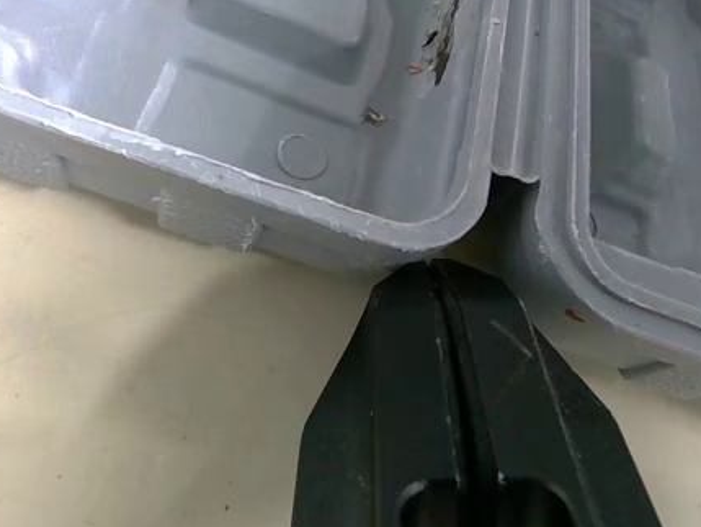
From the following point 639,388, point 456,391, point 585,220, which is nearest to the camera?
point 456,391

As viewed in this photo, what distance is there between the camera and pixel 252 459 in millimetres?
85

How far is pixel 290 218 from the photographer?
7.9cm

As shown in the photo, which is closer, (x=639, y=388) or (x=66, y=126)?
(x=66, y=126)

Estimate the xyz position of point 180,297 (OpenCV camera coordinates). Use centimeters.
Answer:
(-2.3, 0.5, 9.1)

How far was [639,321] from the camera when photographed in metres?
0.083

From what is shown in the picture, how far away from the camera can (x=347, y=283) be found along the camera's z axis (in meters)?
0.096

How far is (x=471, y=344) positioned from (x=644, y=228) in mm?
59

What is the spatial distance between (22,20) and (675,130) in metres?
0.118

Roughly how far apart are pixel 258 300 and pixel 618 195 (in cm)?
6.5

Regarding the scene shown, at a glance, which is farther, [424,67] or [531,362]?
[424,67]

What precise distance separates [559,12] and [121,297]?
83 millimetres

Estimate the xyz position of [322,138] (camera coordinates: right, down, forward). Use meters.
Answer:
(-0.004, -0.020, 0.104)

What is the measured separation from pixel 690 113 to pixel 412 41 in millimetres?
62

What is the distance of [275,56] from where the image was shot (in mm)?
105

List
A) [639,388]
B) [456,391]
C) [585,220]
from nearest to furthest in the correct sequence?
[456,391], [585,220], [639,388]

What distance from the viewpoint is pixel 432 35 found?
0.354 ft

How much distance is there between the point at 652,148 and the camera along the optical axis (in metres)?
0.116

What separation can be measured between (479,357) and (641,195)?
0.206 ft

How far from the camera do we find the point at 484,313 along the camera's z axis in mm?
75

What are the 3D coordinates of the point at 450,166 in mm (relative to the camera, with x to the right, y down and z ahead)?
(14, -13, 88)

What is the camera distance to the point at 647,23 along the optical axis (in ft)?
0.436

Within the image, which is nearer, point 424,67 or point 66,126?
point 66,126
